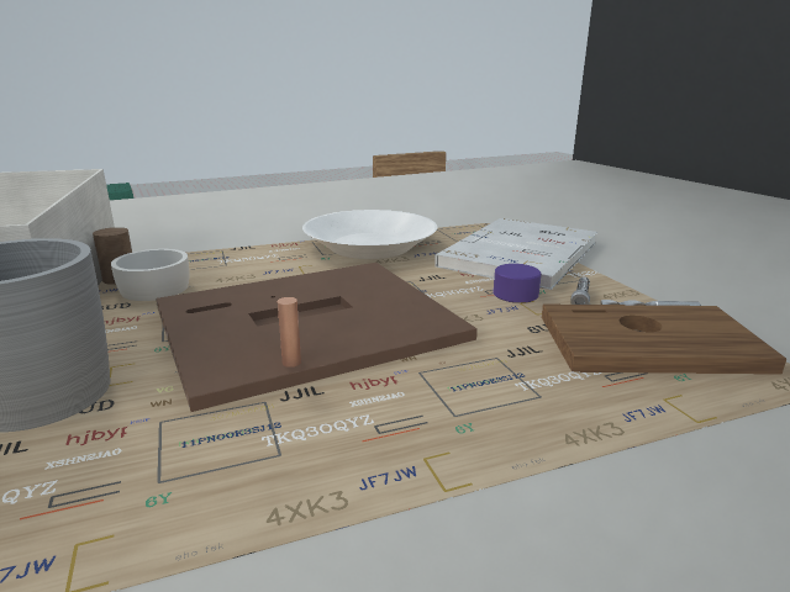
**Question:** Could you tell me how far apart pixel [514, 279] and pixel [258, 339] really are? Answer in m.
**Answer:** 0.22

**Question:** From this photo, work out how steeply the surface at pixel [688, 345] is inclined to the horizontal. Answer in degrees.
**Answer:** 0

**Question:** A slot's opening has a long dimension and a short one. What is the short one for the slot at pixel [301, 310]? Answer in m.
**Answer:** 0.03

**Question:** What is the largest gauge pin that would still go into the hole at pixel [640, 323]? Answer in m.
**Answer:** 0.03

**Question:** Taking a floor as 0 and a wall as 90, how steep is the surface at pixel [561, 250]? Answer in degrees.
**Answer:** 0

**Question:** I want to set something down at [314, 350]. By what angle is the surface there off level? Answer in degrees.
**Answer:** 0

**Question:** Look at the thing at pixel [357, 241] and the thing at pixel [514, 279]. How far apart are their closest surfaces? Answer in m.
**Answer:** 0.10

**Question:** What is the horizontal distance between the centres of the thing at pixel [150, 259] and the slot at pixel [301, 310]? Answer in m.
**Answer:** 0.16

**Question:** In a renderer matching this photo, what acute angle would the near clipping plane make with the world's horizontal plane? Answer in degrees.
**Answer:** 68

